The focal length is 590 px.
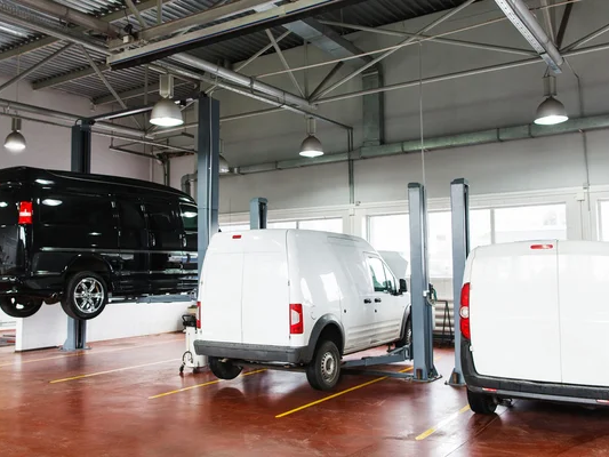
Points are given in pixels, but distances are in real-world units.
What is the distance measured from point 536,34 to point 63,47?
9451 millimetres

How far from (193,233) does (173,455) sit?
565 cm

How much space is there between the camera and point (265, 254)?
7120 mm

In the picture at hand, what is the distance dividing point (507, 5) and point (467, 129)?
19.3ft

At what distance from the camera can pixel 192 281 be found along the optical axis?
33.7 feet

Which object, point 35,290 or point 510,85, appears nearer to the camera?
point 35,290

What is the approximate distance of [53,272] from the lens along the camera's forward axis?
8.09 m

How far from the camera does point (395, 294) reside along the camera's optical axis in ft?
30.4

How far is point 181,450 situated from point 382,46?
1141 cm

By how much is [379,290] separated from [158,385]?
11.3 feet

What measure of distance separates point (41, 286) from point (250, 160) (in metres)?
9.46

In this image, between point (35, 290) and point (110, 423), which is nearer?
point (110, 423)

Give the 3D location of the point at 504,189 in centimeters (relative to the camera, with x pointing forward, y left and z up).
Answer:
(1280, -429, 85)

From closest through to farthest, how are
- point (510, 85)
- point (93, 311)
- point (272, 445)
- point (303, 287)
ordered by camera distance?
point (272, 445)
point (303, 287)
point (93, 311)
point (510, 85)

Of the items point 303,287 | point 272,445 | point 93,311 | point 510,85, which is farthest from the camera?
point 510,85

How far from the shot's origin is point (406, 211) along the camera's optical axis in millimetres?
14094

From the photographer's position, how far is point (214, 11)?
686 centimetres

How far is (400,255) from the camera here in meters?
12.1

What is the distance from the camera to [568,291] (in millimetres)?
5391

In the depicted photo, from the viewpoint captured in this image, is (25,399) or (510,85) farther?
(510,85)

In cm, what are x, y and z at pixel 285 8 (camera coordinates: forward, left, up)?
(639, 21, 237)

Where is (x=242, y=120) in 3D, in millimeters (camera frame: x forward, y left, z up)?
(17024, 1780, 3112)

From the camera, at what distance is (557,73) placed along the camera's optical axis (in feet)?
35.8
